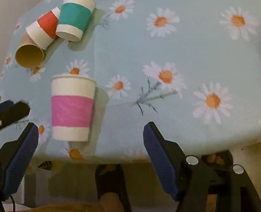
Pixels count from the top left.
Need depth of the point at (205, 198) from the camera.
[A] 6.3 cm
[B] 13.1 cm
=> A
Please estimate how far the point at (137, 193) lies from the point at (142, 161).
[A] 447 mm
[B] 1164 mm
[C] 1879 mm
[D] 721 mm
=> A
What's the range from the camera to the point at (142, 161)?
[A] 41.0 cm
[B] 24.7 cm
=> B
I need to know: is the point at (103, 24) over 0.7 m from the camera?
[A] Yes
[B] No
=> B
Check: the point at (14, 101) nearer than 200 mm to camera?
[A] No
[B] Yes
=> A
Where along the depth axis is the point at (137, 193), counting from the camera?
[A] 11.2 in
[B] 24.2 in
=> B
